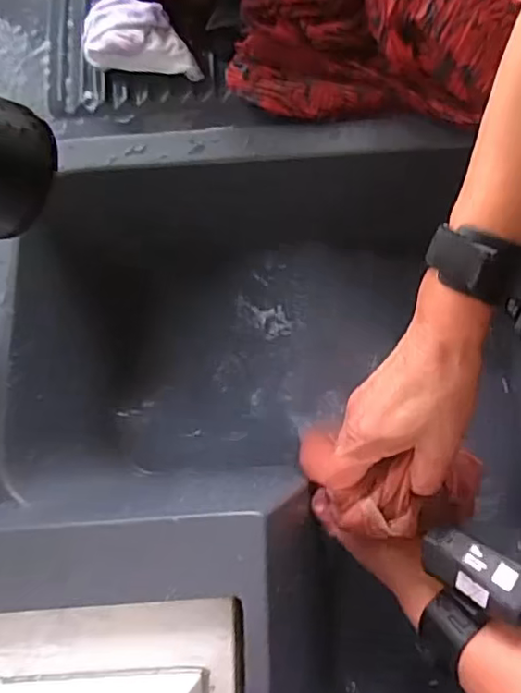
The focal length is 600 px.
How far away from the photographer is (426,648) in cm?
36.7

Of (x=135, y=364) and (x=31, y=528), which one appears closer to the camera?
(x=31, y=528)

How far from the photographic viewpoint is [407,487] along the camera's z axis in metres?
0.364

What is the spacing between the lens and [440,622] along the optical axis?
37.2 cm

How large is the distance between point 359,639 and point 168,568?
0.220 meters

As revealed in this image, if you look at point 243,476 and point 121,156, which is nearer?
point 121,156

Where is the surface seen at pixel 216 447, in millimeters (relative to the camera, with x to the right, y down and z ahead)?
(-32, 89, 579)

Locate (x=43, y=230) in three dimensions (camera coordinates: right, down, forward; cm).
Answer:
(-17.1, -10.1, 55.0)

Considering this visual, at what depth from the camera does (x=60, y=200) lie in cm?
54.3

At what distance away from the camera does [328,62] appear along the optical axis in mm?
435

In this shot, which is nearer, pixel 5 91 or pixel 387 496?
pixel 387 496

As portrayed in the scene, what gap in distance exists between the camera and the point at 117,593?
37.4cm

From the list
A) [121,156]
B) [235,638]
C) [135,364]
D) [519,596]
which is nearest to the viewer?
[519,596]

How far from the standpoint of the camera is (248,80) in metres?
0.451

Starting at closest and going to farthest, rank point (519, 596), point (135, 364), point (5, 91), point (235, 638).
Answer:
1. point (519, 596)
2. point (235, 638)
3. point (5, 91)
4. point (135, 364)

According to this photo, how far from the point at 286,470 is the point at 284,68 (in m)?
0.336

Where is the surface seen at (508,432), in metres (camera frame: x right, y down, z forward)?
(0.243, 0.083, 0.552)

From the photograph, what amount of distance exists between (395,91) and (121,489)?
1.267 feet

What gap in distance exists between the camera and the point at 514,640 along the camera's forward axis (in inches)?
13.34

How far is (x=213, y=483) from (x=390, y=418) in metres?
0.257

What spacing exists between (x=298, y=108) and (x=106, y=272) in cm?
24.7

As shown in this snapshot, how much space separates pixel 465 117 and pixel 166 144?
0.739 feet

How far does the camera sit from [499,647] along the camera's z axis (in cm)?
34.0
